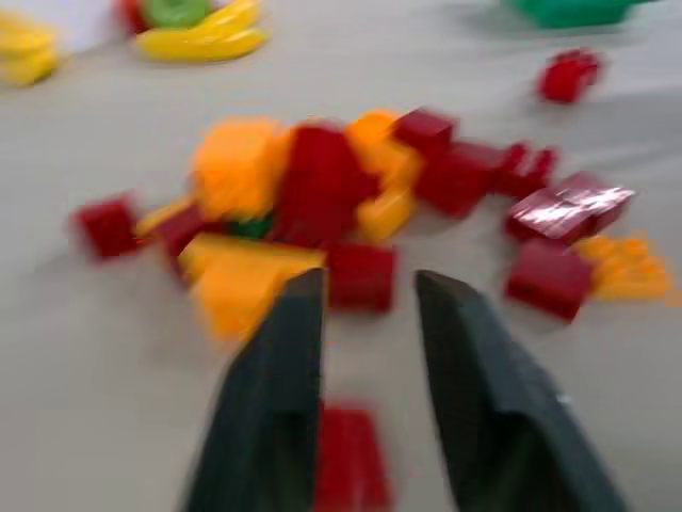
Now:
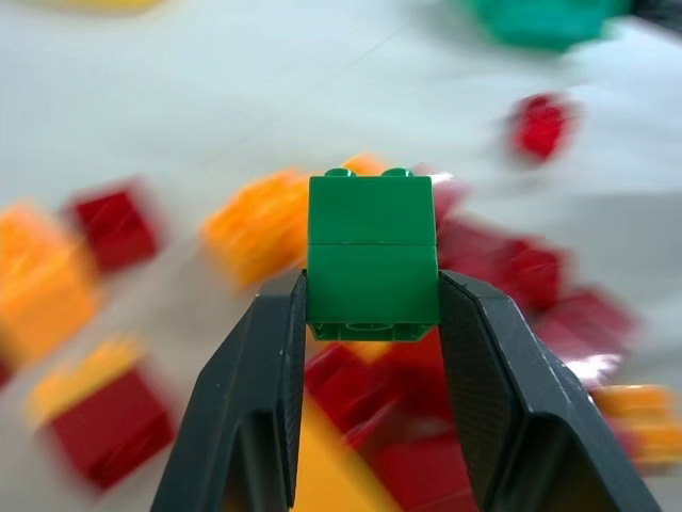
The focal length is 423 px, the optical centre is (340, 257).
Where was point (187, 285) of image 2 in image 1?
hidden
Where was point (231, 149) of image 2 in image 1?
[318, 108]
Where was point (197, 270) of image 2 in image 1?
hidden
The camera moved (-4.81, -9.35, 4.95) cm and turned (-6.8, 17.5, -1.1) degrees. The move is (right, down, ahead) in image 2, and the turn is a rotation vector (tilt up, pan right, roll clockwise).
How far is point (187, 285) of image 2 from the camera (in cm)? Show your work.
Same point in image 1: hidden, so can't triangulate
Depth ≈ 18.2 cm
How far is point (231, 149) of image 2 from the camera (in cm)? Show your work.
Same point in image 1: (318, 108)
Lens distortion: small
With the camera's turn undone = (318, 108) rotated by (6.8, -17.5, 1.1) degrees = (181, 34)
Parallax in y = 34 − 149 = -115 px
Pixels from centre = 34 − 257 = -223 px
Depth = (focal length × move down − pixels from centre × move ahead) / parallax = (423 × (-9.35) − (-223) × 4.95) / (-115) = (-3955.05 − (-1103.85)) / (-115) = -2851.2 / (-115) = 24.8 cm
